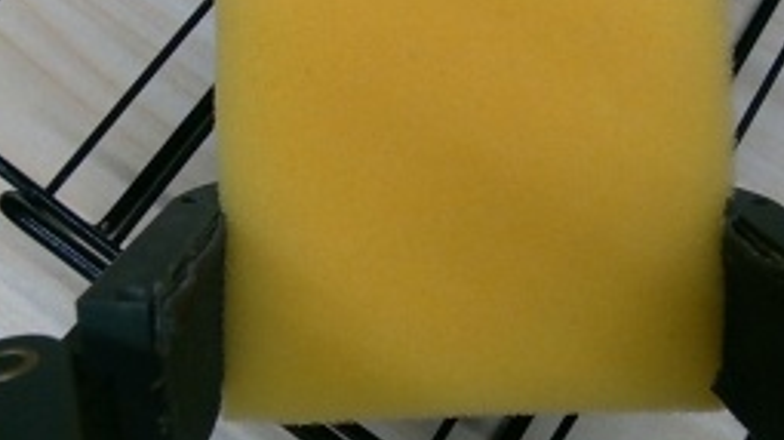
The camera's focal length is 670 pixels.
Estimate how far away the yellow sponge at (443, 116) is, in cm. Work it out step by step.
Actual size ≈ 6.7 cm
Opposite edges: (219, 116), (727, 116)
Apparent size = 727 - 219 = 508 px
Depth = focal length * actual size / apparent size = 670 * 6.7 / 508 = 8.8 cm
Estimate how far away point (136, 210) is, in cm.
16.1
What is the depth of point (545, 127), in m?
0.09
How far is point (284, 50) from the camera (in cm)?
8.8
